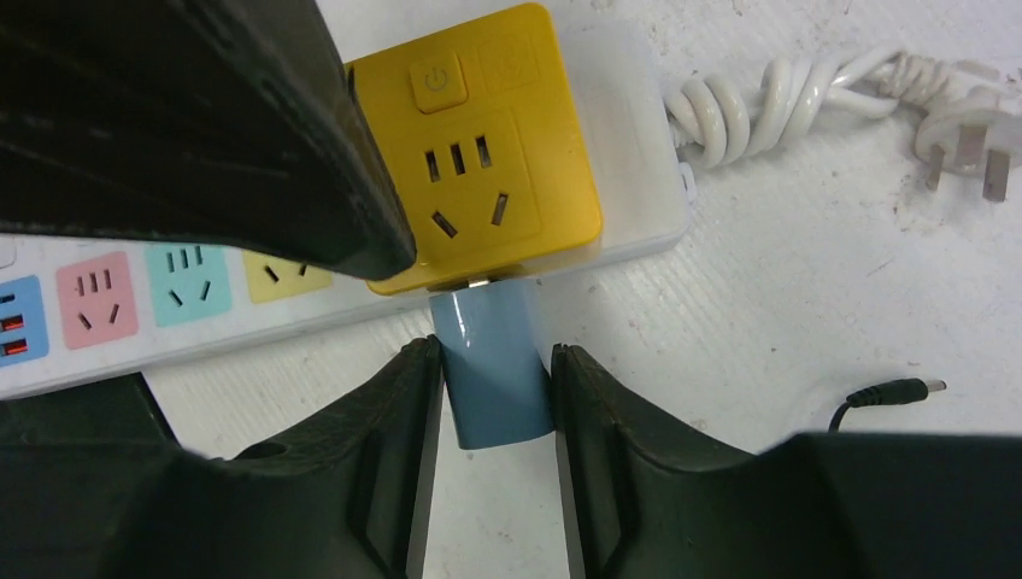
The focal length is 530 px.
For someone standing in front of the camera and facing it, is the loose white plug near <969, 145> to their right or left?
left
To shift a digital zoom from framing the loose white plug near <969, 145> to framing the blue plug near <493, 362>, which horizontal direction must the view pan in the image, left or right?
left
